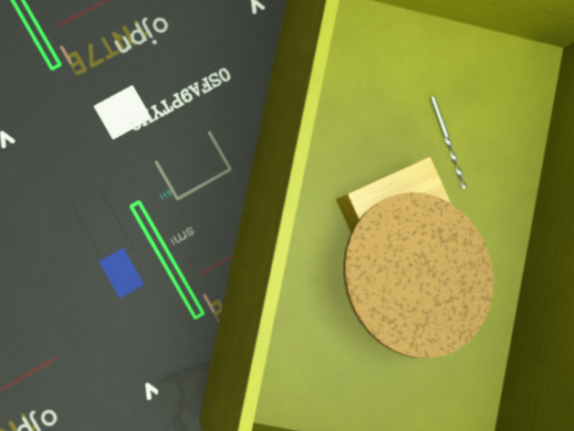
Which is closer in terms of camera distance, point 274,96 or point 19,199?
point 274,96

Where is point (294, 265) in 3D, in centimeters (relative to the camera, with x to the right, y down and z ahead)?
(0.5, 3.3, 58.3)

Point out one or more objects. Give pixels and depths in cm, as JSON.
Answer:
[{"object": "coaster", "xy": [418, 275], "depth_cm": 53.7}]

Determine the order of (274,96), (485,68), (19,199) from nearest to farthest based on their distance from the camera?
(274,96)
(19,199)
(485,68)

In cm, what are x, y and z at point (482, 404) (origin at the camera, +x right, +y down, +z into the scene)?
(13.0, 12.6, 59.5)

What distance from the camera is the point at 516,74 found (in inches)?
24.12

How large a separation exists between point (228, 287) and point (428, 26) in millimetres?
223

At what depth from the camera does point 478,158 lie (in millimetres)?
605

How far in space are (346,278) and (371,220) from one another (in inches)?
1.56

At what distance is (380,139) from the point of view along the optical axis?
1.957 ft

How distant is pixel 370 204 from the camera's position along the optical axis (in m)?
0.55

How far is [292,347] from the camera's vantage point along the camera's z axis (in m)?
0.58

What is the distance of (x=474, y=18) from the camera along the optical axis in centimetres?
59.6

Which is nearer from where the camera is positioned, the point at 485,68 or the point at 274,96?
the point at 274,96

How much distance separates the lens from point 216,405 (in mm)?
470

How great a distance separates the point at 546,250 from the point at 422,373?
0.373ft

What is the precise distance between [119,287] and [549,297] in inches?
10.69

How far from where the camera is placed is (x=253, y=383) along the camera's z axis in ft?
1.18
